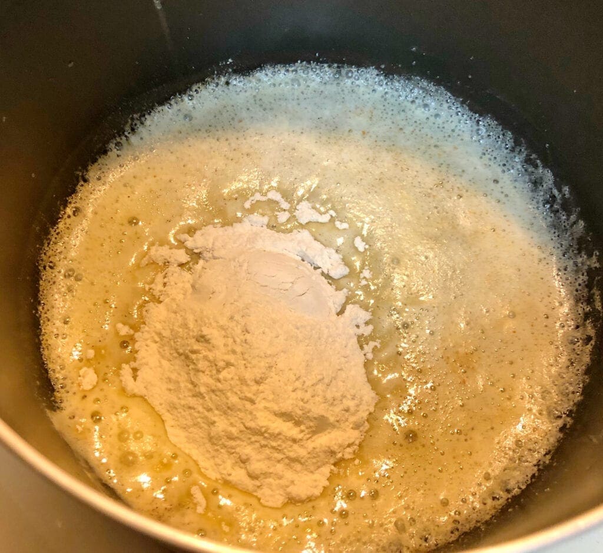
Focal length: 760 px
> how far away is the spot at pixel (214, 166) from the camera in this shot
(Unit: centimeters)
About 27 cm.
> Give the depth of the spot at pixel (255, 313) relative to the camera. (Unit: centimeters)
Roughly 23 cm.
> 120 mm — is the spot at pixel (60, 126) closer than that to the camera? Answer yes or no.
No
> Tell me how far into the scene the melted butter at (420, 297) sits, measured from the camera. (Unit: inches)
It's about 10 in away.
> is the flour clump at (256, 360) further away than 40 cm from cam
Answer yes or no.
No
